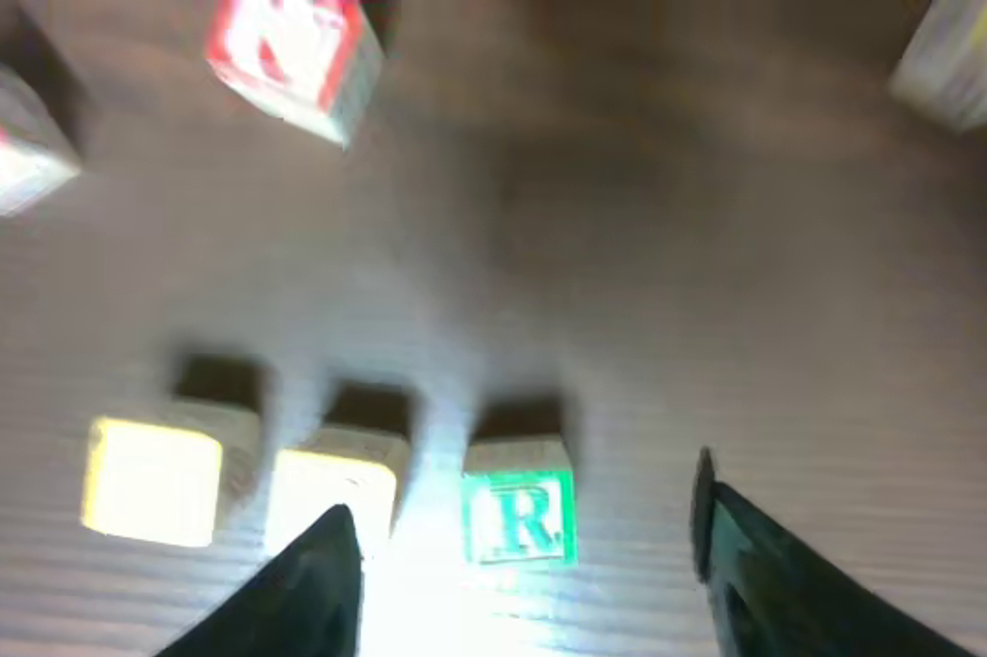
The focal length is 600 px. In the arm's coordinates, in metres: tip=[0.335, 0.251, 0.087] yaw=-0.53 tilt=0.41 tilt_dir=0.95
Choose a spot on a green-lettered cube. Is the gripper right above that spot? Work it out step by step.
Green-lettered cube: at (516, 472)
Going straight down, the gripper lands at: (503, 442)
Error right in the image ≈ 0.003 m
Error up in the image ≈ -0.005 m
Image right, in the arm's axes = (cos(yaw), sin(yaw)) = (cos(-0.53), sin(-0.53)) = (0.863, -0.506)
Image up, in the arm's axes = (-sin(yaw), cos(yaw)) = (0.506, 0.863)
Move = error right × image right + error up × image up = 0.003 × (0.863, -0.506) + (-0.005) × (0.506, 0.863) = (0.000, -0.006) m
Target = tip + move = (0.335, 0.251) + (0.000, -0.006) = (0.335, 0.245) m
Length of the move = √(0.000² + (-0.006)²) = 0.006 m
Lined up (within 0.02 m)? 0.006 < 0.02, so yes
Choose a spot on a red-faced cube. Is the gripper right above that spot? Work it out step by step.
Red-faced cube: at (0, 155)
Going straight down, the gripper lands at: (503, 442)
Error right in the image ≈ -0.130 m
Error up in the image ≈ 0.077 m
Image right, in the arm's axes = (cos(yaw), sin(yaw)) = (cos(-0.53), sin(-0.53)) = (0.863, -0.506)
Image up, in the arm's axes = (-sin(yaw), cos(yaw)) = (0.506, 0.863)
Move = error right × image right + error up × image up = -0.130 × (0.863, -0.506) + 0.077 × (0.506, 0.863) = (-0.073, 0.132) m
Target = tip + move = (0.335, 0.251) + (-0.073, 0.132) = (0.262, 0.383) m
Length of the move = √((-0.073)² + 0.132²) = 0.151 m
Lined up (within 0.02 m)? 0.151 ≥ 0.02, so no
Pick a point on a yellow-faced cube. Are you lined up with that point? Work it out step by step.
Yellow-faced cube: at (153, 475)
Going straight down, the gripper lands at: (503, 442)
Error right in the image ≈ -0.092 m
Error up in the image ≈ -0.005 m
Image right, in the arm's axes = (cos(yaw), sin(yaw)) = (cos(-0.53), sin(-0.53)) = (0.863, -0.506)
Image up, in the arm's axes = (-sin(yaw), cos(yaw)) = (0.506, 0.863)
Move = error right × image right + error up × image up = -0.092 × (0.863, -0.506) + (-0.005) × (0.506, 0.863) = (-0.082, 0.042) m
Target = tip + move = (0.335, 0.251) + (-0.082, 0.042) = (0.253, 0.293) m
Length of the move = √((-0.082)² + 0.042²) = 0.092 m
Lined up (within 0.02 m)? 0.092 ≥ 0.02, so no
